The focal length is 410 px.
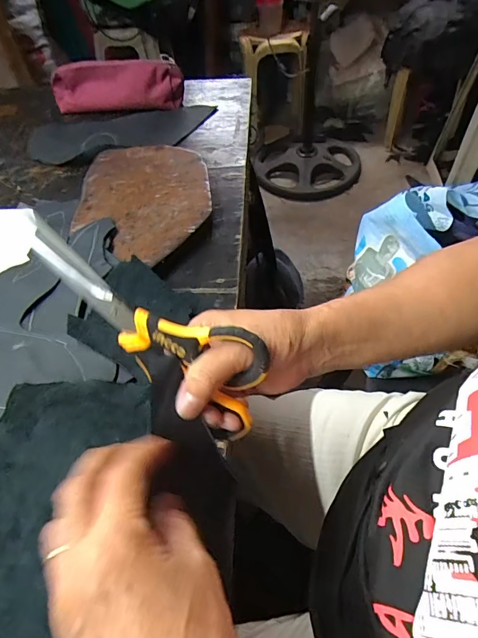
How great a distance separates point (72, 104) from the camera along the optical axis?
74.6cm

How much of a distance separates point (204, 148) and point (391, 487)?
0.560 meters

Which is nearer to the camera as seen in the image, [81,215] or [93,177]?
[81,215]

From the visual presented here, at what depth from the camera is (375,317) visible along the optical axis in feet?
1.010

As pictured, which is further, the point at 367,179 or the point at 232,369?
the point at 367,179

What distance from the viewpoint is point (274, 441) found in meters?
0.487

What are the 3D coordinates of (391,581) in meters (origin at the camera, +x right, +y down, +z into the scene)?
(0.088, 0.152, 0.235)

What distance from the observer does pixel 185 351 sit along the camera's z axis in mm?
270

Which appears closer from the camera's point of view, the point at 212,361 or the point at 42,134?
the point at 212,361

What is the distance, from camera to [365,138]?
80.85 inches

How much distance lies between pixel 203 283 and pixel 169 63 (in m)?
0.470

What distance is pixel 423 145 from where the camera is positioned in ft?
5.868

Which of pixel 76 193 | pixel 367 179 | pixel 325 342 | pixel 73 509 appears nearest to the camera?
pixel 73 509

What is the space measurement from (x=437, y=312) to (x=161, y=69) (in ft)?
2.107

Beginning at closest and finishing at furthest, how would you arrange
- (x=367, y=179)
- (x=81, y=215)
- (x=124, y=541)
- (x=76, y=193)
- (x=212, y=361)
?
1. (x=124, y=541)
2. (x=212, y=361)
3. (x=81, y=215)
4. (x=76, y=193)
5. (x=367, y=179)

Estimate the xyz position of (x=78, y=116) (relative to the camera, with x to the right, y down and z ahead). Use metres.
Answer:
(-0.291, -0.367, 0.737)

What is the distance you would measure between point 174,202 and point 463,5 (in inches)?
58.83

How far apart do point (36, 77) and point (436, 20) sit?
170.4 centimetres

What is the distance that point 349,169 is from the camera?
1.718 m

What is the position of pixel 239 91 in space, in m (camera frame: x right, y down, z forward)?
(0.001, -0.426, 0.761)

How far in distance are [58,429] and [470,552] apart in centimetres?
29.8

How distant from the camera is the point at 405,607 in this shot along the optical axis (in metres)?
0.227

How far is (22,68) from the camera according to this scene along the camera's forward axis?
1408 millimetres
